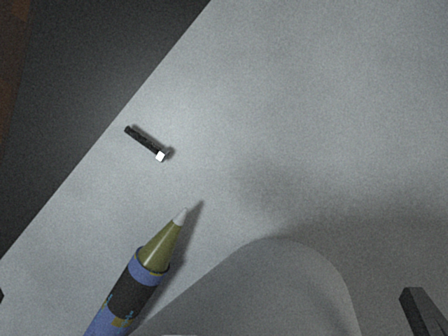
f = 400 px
From where the picture was taken, the bolt at (147, 144) is about 0.184 meters away.
The forward offset of the marker at (137, 282) from the gripper's fingertips along the gripper's axis is 0.050 meters.
The side offset from the fingertips to the marker at (137, 282) works out to 0.034 meters left.
